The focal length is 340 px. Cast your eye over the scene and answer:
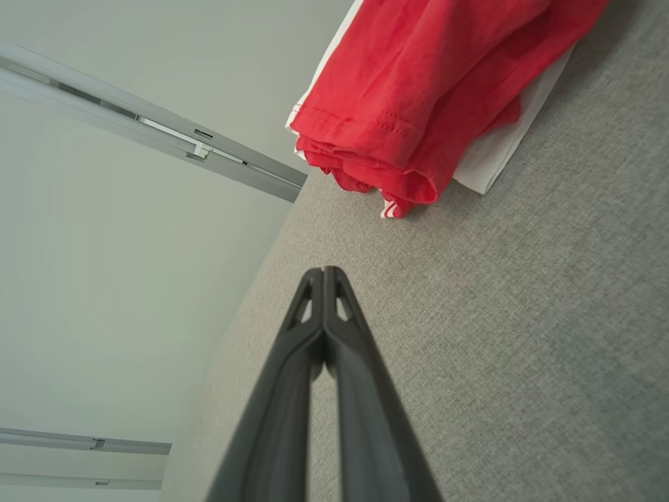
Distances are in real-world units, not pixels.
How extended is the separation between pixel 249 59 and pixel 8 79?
0.365 meters

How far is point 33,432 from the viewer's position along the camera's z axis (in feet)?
2.577

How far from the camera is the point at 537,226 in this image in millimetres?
169

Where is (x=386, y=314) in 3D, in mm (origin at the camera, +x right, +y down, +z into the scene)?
(35, 42, 233)

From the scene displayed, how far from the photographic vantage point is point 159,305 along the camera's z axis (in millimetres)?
722

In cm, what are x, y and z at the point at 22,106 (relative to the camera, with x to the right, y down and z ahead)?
(-48.6, -22.7, 48.9)

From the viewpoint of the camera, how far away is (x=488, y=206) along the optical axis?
195mm

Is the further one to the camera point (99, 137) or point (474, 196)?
point (99, 137)

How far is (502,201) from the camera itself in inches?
7.43

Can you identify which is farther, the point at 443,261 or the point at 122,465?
the point at 122,465

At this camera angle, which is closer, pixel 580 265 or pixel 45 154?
pixel 580 265

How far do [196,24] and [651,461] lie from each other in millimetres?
667

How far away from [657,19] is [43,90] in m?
0.696

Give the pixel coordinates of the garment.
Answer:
(424, 90)

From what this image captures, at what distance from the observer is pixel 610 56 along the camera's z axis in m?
0.165

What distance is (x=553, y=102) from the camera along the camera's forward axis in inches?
7.20

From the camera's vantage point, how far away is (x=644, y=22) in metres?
0.154

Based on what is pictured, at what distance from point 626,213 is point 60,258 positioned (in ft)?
2.616
